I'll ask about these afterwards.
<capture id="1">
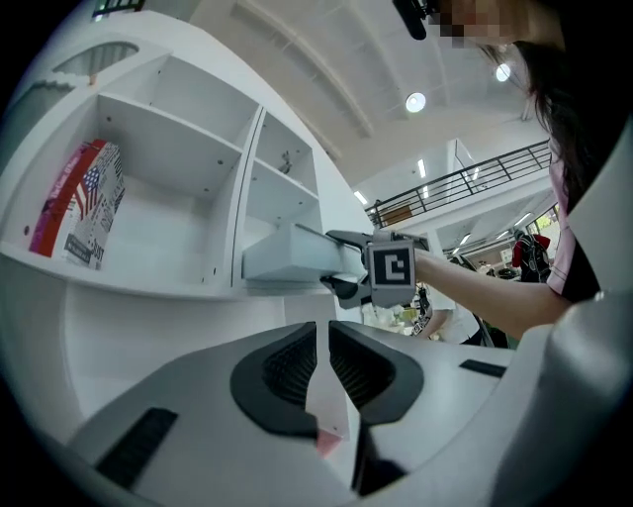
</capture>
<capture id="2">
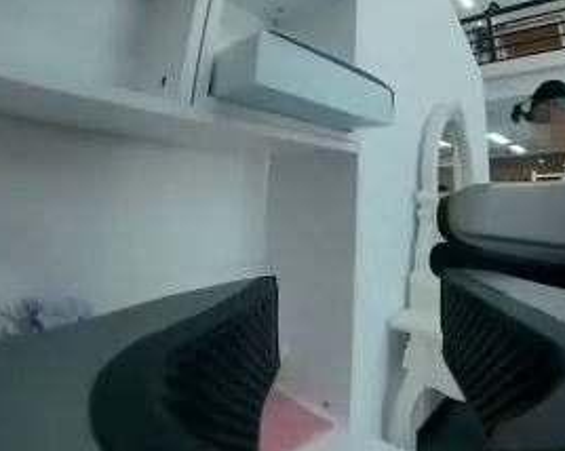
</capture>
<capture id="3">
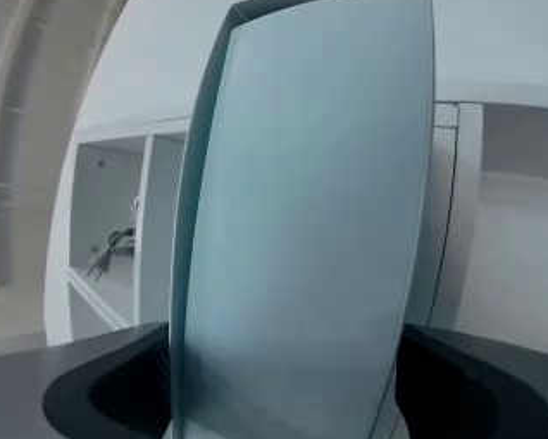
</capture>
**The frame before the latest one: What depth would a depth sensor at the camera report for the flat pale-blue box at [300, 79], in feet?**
1

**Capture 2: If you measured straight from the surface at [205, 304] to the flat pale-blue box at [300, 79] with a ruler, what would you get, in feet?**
1

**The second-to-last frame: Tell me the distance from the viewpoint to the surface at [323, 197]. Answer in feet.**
2

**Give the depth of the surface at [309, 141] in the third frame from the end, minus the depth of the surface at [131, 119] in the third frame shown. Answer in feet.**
3

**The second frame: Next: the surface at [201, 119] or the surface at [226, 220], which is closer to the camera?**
surface at [201, 119]

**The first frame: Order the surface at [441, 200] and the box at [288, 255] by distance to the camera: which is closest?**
box at [288, 255]

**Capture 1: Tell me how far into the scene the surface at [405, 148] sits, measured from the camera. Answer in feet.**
14

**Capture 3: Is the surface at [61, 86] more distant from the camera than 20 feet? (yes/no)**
No.

